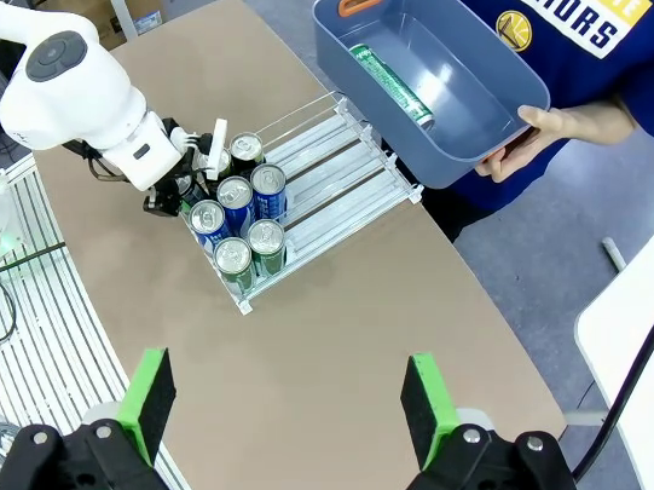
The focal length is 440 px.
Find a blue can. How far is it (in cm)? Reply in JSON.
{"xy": [235, 192], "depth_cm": 61.8}
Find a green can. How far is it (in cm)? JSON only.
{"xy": [231, 253], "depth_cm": 58.9}
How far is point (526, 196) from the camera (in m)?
1.763
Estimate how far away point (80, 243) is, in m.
0.751
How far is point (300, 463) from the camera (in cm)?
62.1
